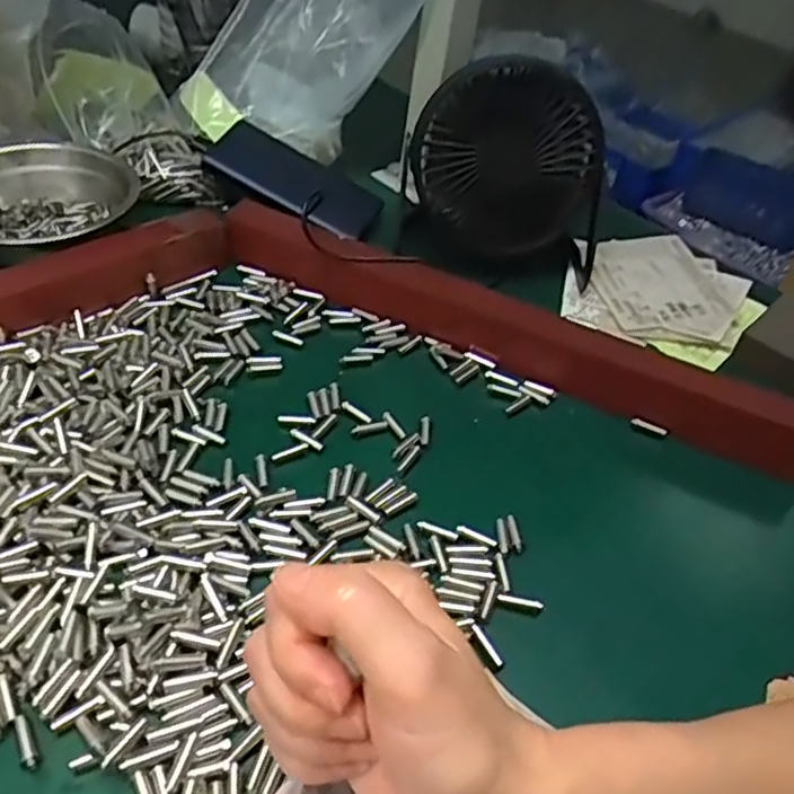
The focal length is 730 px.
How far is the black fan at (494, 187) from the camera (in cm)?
53.4
